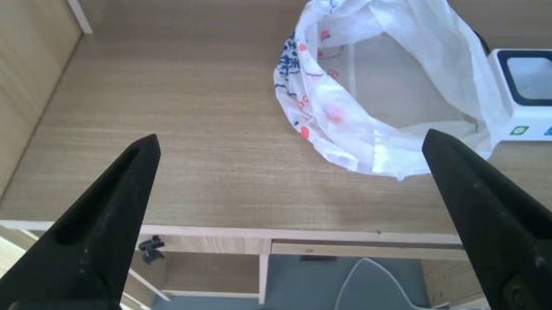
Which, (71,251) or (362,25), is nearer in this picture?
(71,251)

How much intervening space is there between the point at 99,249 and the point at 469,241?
0.102 meters

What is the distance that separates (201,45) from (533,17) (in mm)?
584

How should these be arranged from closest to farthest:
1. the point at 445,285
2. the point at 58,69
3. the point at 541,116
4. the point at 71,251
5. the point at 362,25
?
the point at 71,251, the point at 541,116, the point at 58,69, the point at 362,25, the point at 445,285

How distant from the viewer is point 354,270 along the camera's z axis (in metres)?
1.040

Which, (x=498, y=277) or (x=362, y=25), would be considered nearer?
(x=498, y=277)

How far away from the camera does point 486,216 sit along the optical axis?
0.308 feet

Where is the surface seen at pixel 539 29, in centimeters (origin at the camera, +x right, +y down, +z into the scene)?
(45.0, -21.6, 60.6)

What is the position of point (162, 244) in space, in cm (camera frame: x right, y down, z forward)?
(-14.3, 11.4, 42.0)

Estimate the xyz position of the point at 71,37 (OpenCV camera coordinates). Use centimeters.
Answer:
(-31.3, -17.9, 50.3)

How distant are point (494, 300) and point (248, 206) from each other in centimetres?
31.2

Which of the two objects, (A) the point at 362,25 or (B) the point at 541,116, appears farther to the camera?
(A) the point at 362,25

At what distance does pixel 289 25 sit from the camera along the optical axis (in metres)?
0.569

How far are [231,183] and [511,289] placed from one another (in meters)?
0.338

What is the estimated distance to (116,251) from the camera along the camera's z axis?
88mm

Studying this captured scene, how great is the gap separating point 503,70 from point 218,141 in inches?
14.89

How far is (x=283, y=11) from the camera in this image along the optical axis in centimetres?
58.6

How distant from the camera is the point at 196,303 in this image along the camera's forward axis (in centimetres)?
95.8

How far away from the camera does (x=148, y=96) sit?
0.469 meters

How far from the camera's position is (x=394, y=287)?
1019 millimetres

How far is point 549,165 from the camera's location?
1.480 feet

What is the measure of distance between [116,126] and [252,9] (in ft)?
1.014

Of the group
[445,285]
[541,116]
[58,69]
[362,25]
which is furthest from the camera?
[445,285]
